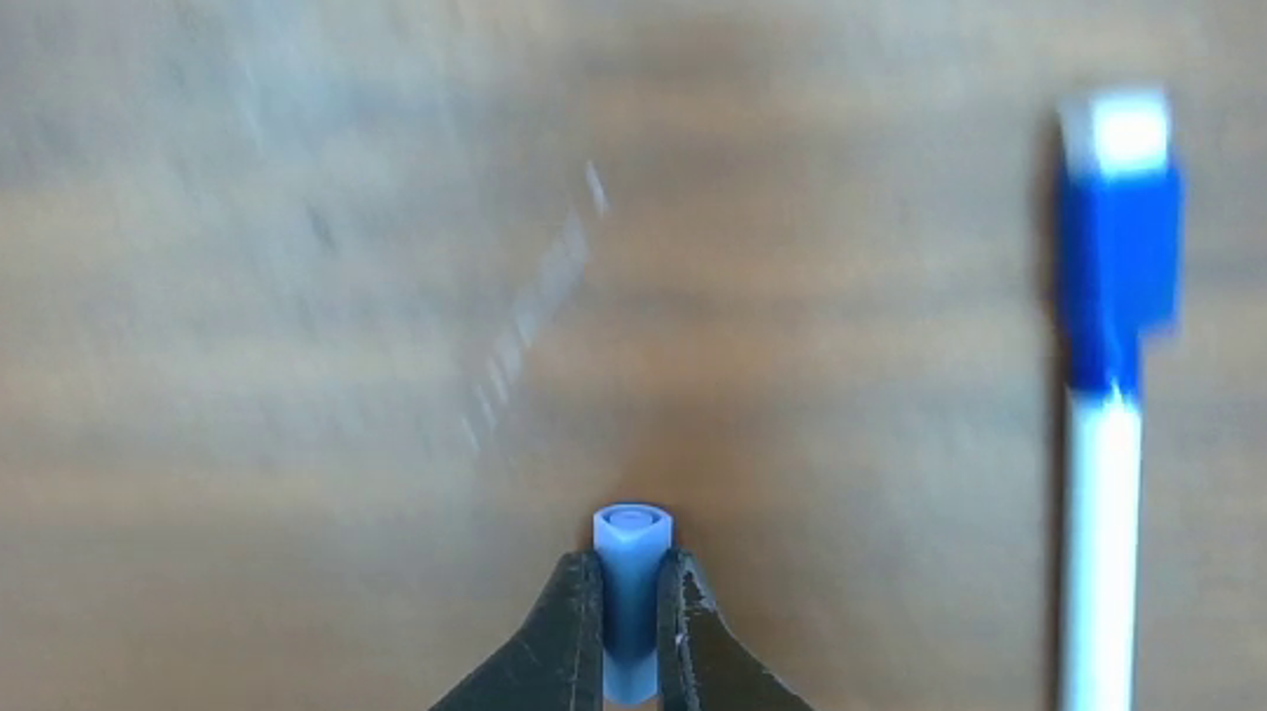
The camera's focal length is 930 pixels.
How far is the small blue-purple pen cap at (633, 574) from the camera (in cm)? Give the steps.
Real span ≈ 3.2 cm
Opposite edges: (633, 503), (633, 702)
Span in pixels = 702 - 503 = 199 px
Depth = focal length × real span / span in pixels = 930 × 3.2 / 199 = 15.0 cm
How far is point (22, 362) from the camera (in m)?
0.148
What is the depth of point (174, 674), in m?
0.167
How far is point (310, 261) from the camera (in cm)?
14.0
